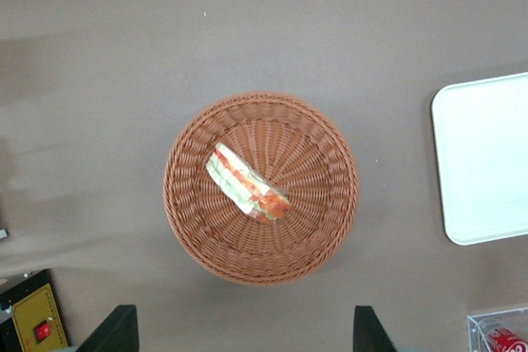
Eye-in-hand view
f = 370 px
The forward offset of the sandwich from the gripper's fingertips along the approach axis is 343 mm.
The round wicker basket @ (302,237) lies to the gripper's right.
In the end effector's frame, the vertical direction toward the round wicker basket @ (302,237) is down.
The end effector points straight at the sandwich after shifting 25 mm to the left and 8 mm up.
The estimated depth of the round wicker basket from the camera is 602 mm.
